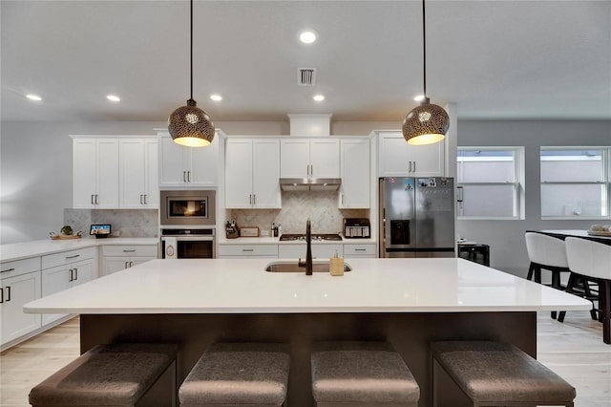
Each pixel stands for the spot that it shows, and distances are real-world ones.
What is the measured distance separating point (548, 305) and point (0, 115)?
20.9 feet

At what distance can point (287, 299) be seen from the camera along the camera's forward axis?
1359 millimetres

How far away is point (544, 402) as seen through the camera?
1.16 m

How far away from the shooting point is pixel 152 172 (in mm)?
4148

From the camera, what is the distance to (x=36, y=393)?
1165mm

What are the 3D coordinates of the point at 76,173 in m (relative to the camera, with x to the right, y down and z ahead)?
(-3.19, -0.42, 4.14)

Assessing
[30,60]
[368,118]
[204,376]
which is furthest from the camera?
[368,118]

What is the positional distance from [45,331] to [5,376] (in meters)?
0.98

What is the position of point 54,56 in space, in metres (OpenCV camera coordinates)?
(-2.24, -1.31, 2.66)

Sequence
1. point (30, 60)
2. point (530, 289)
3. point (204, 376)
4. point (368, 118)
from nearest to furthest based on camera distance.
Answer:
point (204, 376) → point (530, 289) → point (30, 60) → point (368, 118)

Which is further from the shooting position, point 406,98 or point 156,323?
point 406,98

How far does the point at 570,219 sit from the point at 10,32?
7.23 metres

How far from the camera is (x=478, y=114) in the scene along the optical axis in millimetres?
4387

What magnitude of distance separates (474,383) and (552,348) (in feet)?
7.67

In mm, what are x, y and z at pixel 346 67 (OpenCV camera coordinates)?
(390, -1308, 2854)

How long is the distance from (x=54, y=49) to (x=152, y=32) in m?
0.97

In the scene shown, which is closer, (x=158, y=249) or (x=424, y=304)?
(x=424, y=304)

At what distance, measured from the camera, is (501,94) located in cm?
358

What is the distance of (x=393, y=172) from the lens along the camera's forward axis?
397cm

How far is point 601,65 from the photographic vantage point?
290cm

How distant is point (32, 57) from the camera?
8.79ft

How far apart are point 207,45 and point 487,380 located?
2853 mm

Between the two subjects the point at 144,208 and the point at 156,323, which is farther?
the point at 144,208
